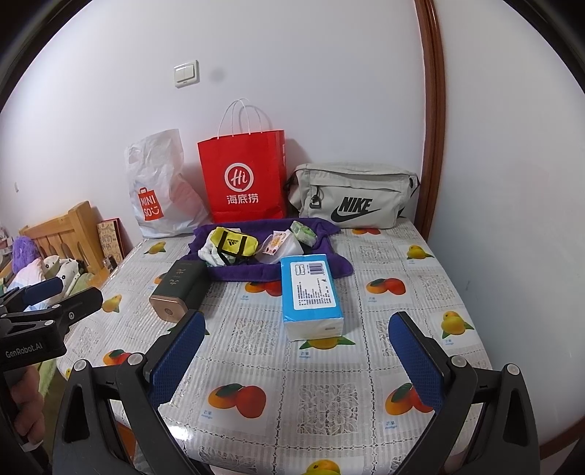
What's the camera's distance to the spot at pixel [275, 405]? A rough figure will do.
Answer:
25 centimetres
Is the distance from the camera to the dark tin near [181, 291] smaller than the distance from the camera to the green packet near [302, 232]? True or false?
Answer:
True
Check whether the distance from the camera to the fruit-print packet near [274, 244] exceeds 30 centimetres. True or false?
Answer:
True
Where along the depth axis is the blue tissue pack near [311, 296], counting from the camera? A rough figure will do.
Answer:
35 centimetres
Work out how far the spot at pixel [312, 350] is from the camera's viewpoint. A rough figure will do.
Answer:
33 centimetres
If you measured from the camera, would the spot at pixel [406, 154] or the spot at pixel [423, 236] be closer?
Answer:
The spot at pixel [406, 154]
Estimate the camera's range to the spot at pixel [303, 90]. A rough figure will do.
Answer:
56 centimetres
